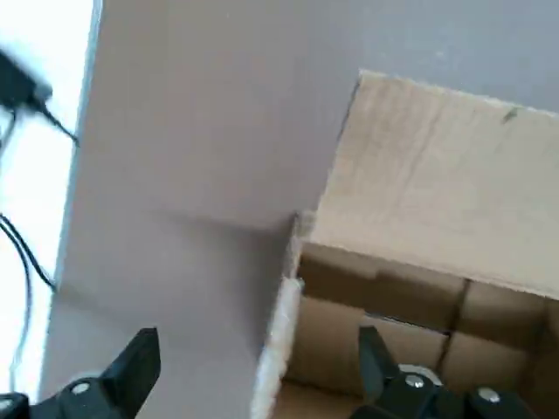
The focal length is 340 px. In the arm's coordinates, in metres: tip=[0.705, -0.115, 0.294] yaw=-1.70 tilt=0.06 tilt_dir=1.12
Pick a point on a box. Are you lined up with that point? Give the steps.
Box: pixel (428, 243)
Spot straight below the gripper: (288, 231)
Offset right in the image ~ 0.104 m
Offset up in the image ~ 0.024 m (measured in the arm's xy plane; from this camera angle, the point appears below the landing spot)
Image right, in the arm's axes = (cos(yaw), sin(yaw)) = (cos(-1.70), sin(-1.70)) = (-0.129, -0.992)
Image up, in the arm's axes = (-sin(yaw), cos(yaw)) = (0.992, -0.129)
Move = offset right * image right + offset up * image up = 0.104 * (-0.129, -0.992) + 0.024 * (0.992, -0.129) = (0.010, -0.106) m
New position = tip + move = (0.705, -0.115) + (0.010, -0.106) = (0.715, -0.221) m
Distance to move = sqrt(0.010**2 + (-0.106)**2) = 0.106 m
Lined up (within 0.02 m)? 0.106 >= 0.02, so no
